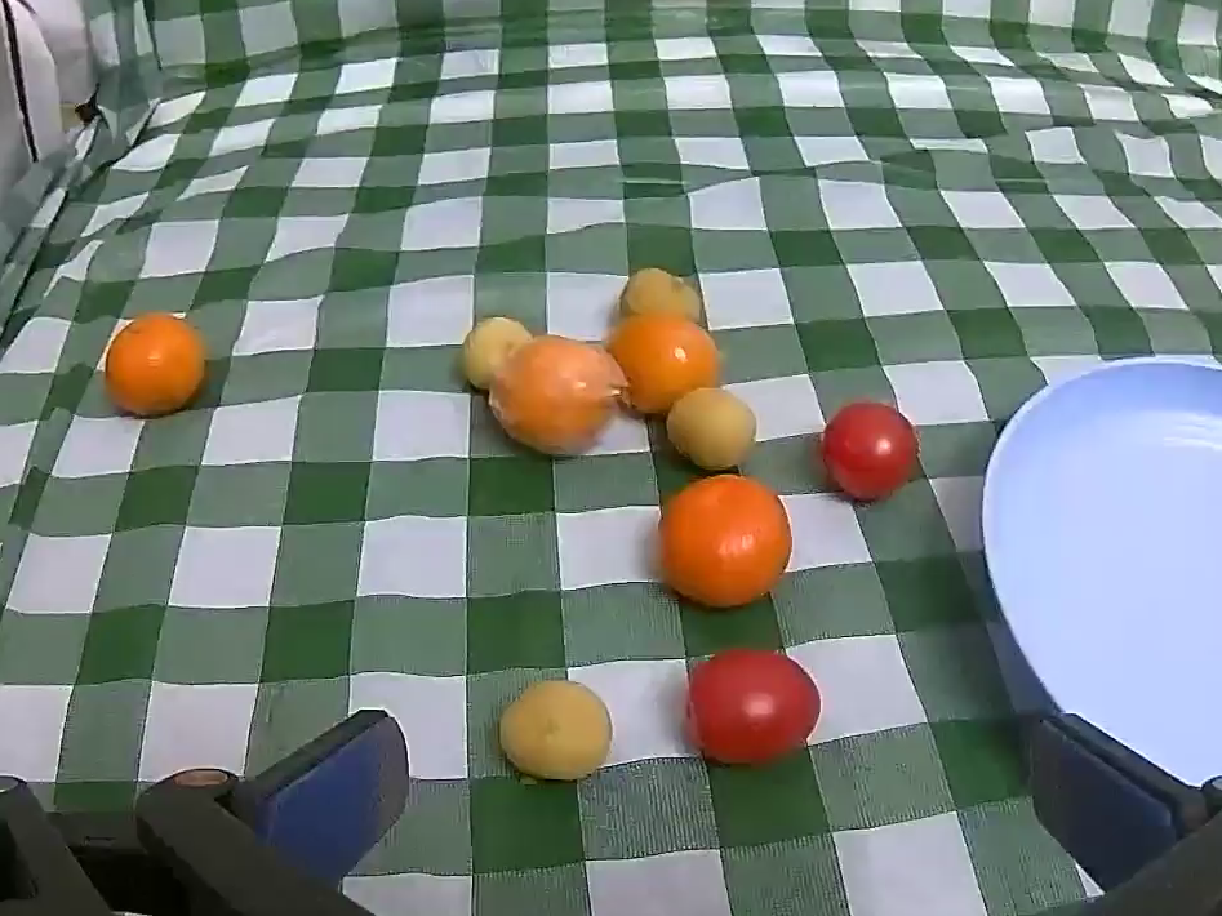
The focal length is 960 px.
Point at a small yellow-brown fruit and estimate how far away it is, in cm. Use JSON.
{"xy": [711, 428], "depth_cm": 31.3}
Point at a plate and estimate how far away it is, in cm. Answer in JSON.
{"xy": [1220, 574], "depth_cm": 29.6}
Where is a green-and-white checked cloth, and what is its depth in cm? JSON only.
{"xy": [1012, 9], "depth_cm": 56.2}
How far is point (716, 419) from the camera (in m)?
0.314
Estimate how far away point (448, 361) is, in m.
0.344
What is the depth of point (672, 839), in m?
0.229
